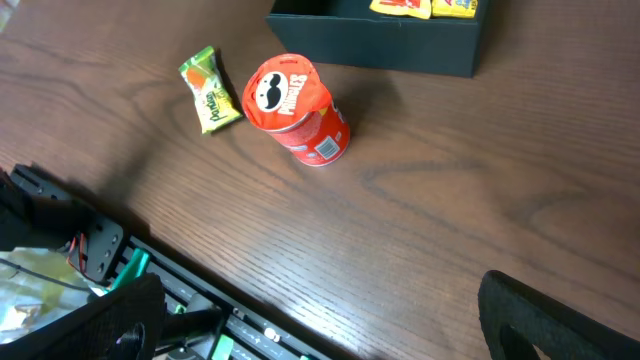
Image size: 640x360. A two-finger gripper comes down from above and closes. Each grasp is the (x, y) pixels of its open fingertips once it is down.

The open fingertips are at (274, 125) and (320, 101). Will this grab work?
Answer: No

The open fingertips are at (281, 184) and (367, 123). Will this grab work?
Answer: No

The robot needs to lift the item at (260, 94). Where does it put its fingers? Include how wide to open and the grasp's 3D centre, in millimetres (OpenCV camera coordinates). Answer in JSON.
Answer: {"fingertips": [[258, 141], [330, 73]], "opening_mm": 90, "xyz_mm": [-21, -64, 295]}

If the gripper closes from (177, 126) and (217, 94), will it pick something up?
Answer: No

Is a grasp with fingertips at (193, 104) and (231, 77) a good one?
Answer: Yes

